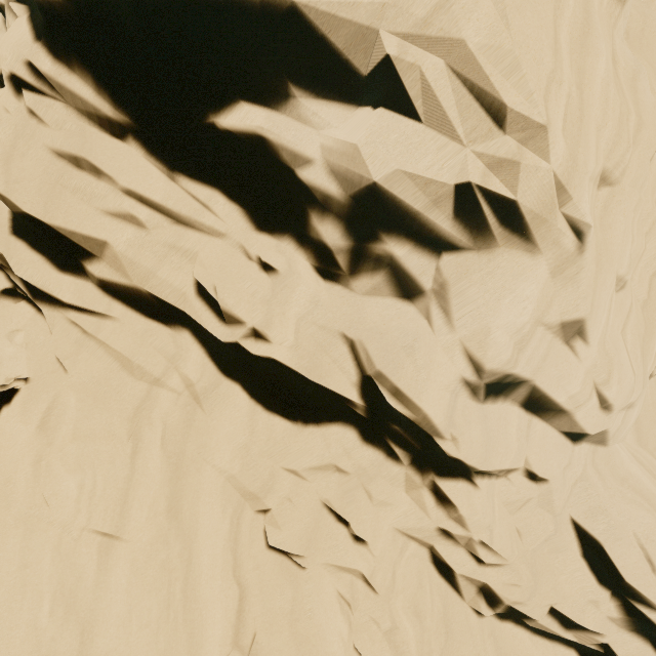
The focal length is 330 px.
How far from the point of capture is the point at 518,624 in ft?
30.2

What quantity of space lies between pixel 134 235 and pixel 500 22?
23.5 ft

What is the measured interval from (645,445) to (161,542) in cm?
1333

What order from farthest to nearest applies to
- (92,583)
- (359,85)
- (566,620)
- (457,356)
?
(566,620), (92,583), (457,356), (359,85)

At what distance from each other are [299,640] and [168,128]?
11.7 meters

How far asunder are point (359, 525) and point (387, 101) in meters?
8.99

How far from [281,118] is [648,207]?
8.81 metres

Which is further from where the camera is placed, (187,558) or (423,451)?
(187,558)

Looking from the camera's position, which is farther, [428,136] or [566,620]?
[566,620]

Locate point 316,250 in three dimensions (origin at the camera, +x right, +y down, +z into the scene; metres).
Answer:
(-0.24, -1.59, 6.75)

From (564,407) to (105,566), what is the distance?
10960 mm

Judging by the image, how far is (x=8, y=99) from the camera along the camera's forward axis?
22.0 feet

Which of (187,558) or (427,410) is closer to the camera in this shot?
(427,410)

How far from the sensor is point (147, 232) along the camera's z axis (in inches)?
270

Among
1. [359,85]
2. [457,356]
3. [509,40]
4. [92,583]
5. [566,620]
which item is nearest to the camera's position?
[509,40]

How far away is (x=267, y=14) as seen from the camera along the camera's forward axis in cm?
468

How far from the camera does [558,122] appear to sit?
489cm

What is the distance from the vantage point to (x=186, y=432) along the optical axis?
8359 mm

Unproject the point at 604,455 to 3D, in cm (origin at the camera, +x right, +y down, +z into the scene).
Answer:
(709, 328, 842)

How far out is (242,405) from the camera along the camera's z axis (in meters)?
8.37

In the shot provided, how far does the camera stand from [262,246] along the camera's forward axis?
22.5ft

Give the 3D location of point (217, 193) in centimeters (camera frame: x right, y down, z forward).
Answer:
(-224, -274, 668)

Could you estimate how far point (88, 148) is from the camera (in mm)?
6312
